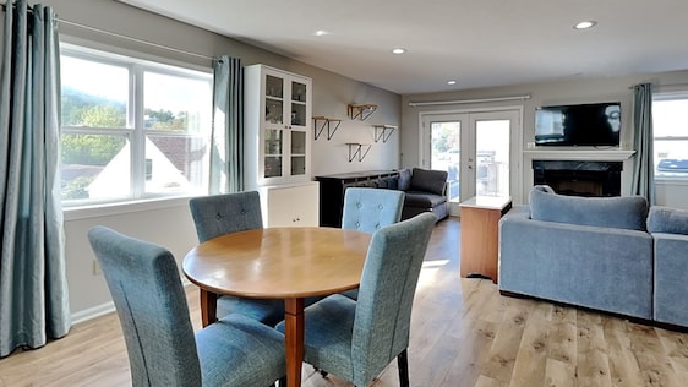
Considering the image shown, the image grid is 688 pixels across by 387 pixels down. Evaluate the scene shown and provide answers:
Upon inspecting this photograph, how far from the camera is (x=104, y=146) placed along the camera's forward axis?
298cm

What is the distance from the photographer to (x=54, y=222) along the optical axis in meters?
2.49

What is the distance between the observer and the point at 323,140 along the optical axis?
5350 mm

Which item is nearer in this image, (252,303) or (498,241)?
(252,303)

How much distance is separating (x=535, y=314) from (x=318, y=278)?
2097 mm

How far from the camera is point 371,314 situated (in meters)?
1.42

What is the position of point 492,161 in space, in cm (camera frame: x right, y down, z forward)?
(256, -56, 669)

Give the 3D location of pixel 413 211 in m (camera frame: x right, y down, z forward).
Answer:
(1.05, 0.27, 5.94)

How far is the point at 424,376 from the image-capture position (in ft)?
6.88

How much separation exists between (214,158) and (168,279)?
258 cm

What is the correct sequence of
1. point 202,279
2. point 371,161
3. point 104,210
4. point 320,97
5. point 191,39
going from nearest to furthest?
point 202,279 < point 104,210 < point 191,39 < point 320,97 < point 371,161

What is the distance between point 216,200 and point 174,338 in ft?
4.29

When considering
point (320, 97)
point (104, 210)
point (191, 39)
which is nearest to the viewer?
point (104, 210)

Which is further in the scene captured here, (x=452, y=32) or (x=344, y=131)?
(x=344, y=131)

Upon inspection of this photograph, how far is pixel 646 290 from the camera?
104 inches

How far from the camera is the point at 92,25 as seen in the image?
273cm

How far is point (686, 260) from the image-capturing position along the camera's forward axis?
247 cm

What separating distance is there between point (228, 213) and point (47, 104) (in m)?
1.28

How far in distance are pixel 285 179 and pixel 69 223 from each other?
190 centimetres

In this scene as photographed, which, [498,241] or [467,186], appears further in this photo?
[467,186]

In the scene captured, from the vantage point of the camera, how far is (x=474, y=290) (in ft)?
11.0

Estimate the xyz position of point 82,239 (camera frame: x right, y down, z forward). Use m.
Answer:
(-1.81, 0.32, 2.79)

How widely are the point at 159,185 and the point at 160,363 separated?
2431 mm
